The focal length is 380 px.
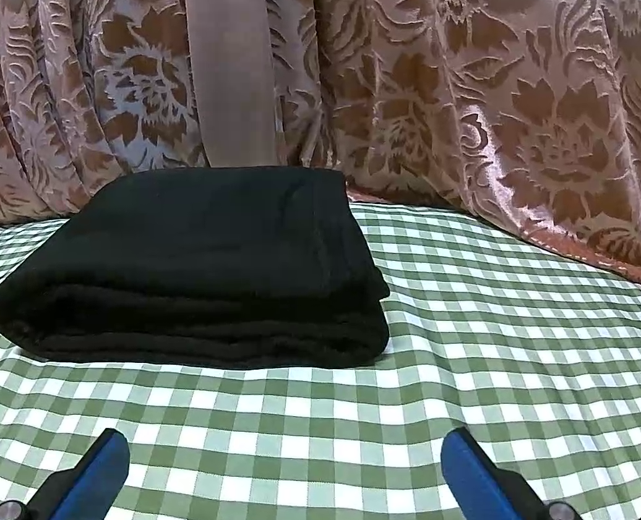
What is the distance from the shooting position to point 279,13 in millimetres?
351

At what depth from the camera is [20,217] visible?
48.7 centimetres

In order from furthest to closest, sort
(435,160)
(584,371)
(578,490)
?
(435,160) → (584,371) → (578,490)

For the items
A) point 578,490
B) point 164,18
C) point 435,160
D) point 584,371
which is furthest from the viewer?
point 435,160

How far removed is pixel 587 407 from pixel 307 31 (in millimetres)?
436

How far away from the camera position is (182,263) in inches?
8.77

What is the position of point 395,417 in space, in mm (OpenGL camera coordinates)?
(46, -92, -210)

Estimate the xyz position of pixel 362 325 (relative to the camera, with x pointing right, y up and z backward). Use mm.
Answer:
(27, -41, -237)

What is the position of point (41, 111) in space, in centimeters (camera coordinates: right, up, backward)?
(-35.8, 22.0, -37.9)

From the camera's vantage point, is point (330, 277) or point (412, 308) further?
point (412, 308)

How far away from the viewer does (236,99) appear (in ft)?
1.342

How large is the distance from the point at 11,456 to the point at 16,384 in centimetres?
6.8

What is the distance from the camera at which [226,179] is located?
359 millimetres

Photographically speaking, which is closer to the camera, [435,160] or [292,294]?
[292,294]

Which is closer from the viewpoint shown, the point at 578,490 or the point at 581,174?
the point at 578,490

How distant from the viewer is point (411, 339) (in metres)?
0.269

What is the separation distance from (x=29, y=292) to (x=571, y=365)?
0.416 m

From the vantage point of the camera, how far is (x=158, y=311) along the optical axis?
0.721 ft

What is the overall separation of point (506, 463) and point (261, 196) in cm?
27.9

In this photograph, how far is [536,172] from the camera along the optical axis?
391mm

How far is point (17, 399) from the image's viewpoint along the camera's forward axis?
0.628 ft

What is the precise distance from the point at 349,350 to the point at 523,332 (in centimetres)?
16.3

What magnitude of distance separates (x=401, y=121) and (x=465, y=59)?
113mm
